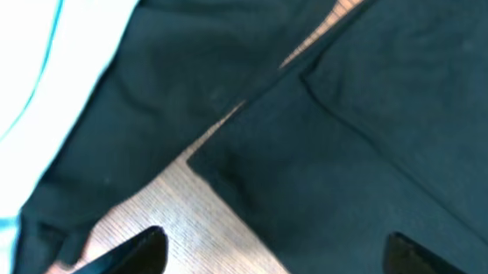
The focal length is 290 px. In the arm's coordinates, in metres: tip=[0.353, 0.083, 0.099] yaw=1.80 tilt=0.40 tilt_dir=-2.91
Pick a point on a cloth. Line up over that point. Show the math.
Cloth: pixel (63, 20)
Spot straight below the gripper: (276, 183)
Error right in the picture ≈ -0.122 m
Error up in the picture ≈ 0.098 m
Picture right, in the arm's axes = (cos(yaw), sin(yaw)) = (cos(1.80), sin(1.80)) = (-0.227, 0.974)
Picture up, in the arm's axes = (-sin(yaw), cos(yaw)) = (-0.974, -0.227)
Move = error right · picture right + error up · picture up = -0.122 · (-0.227, 0.974) + 0.098 · (-0.974, -0.227) = (-0.068, -0.141) m
New position = tip + move = (0.353, 0.083) + (-0.068, -0.141) = (0.285, -0.058) m
Distance to move = √((-0.068)² + (-0.141)²) = 0.157 m
Already lined up (within 0.02 m)? 0.157 ≥ 0.02, so no
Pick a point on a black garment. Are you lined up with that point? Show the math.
Black garment: pixel (394, 138)
Spot straight below the gripper: (276, 183)
Error right in the picture ≈ 0.079 m
Error up in the picture ≈ 0.032 m
Picture right, in the arm's axes = (cos(yaw), sin(yaw)) = (cos(1.80), sin(1.80)) = (-0.227, 0.974)
Picture up, in the arm's axes = (-sin(yaw), cos(yaw)) = (-0.974, -0.227)
Move = error right · picture right + error up · picture up = 0.079 · (-0.227, 0.974) + 0.032 · (-0.974, -0.227) = (-0.049, 0.070) m
New position = tip + move = (0.353, 0.083) + (-0.049, 0.070) = (0.304, 0.153) m
Distance to move = √((-0.049)² + 0.070²) = 0.085 m
Lined up (within 0.02 m)? 0.085 ≥ 0.02, so no
